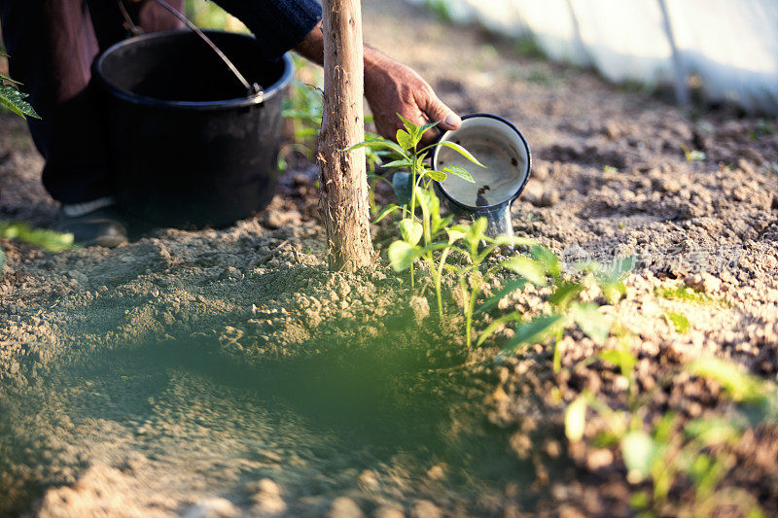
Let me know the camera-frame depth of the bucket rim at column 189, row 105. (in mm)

1152

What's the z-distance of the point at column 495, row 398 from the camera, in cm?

90.2

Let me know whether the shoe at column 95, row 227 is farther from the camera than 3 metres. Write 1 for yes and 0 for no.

0

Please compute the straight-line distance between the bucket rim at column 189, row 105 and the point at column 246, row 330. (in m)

0.335

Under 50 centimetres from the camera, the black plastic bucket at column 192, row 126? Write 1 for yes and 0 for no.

0

